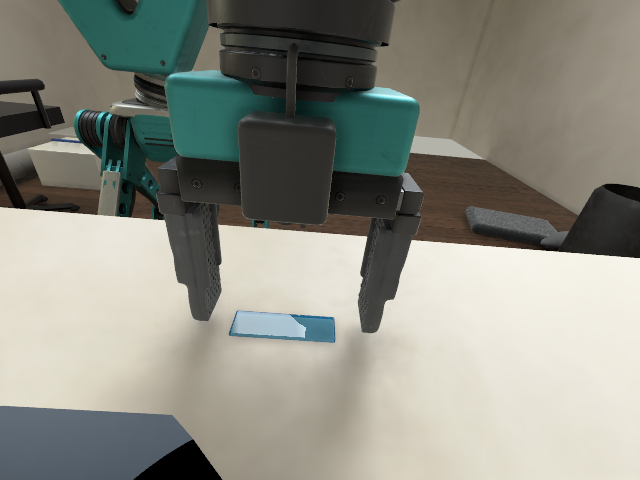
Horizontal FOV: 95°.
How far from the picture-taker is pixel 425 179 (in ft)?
9.346

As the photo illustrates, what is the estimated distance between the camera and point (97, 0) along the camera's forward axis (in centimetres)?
49.3

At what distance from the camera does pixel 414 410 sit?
0.161 metres

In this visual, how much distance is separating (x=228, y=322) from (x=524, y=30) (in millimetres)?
4442

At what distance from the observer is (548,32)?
9.400ft

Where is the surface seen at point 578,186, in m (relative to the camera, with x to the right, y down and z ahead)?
(2.108, -0.436, 2.410)

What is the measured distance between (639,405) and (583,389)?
2.9 cm

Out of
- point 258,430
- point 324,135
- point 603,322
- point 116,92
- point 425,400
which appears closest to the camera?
point 324,135

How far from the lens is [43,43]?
2.687 metres

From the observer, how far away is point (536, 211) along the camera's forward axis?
7.829 ft

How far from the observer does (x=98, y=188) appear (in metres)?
2.001

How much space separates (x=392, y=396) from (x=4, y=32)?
3.785m

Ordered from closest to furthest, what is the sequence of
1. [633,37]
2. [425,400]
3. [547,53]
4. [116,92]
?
[425,400] → [633,37] → [547,53] → [116,92]

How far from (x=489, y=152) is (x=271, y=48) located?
14.090 feet

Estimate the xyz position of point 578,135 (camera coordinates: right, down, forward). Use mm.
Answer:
(2141, -865, 2448)

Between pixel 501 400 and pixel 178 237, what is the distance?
0.660 ft

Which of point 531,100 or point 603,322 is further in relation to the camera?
point 531,100

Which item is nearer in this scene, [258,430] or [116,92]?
[258,430]

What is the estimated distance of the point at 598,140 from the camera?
2.271 m

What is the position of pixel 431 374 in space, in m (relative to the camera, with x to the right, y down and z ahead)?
(0.068, 0.082, 0.181)

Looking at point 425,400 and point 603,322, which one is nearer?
point 425,400

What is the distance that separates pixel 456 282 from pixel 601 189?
161.9 centimetres

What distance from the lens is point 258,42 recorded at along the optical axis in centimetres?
9.5
